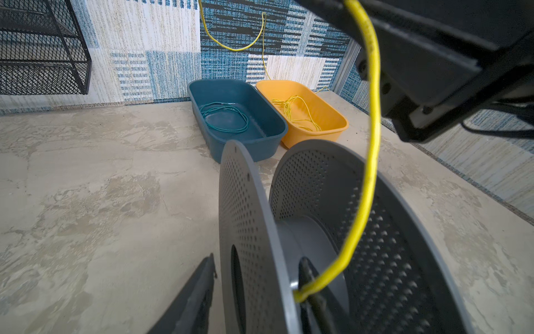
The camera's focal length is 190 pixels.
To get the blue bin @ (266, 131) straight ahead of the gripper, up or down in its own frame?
Down.
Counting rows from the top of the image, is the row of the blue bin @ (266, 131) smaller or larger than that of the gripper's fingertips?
Smaller.
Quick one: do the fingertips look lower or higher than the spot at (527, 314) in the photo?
Higher.
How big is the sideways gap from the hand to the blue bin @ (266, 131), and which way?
28 millimeters right.
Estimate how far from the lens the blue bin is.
446 millimeters.
